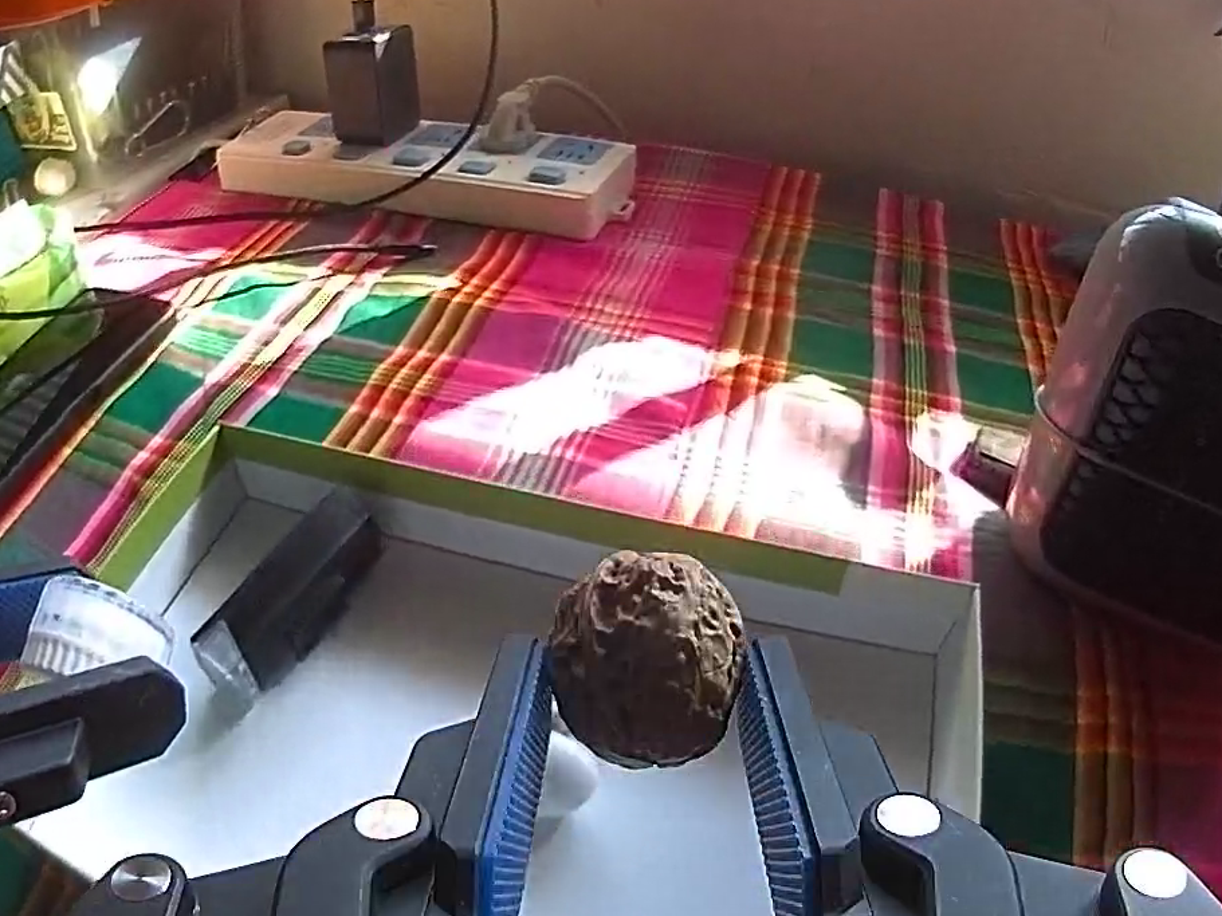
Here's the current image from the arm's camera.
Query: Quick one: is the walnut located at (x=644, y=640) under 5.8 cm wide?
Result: yes
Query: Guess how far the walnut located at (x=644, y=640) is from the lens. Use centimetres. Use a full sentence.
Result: The walnut located at (x=644, y=640) lies at roughly 10.5 cm from the camera.
